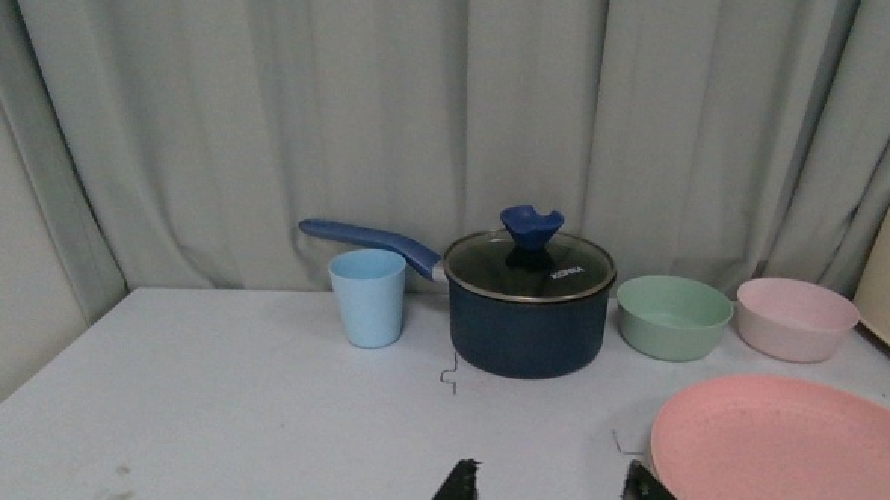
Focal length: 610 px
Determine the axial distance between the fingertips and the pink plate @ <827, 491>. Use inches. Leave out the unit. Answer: 9.8
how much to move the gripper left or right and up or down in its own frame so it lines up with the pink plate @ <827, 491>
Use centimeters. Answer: right 24.7, down 25.1
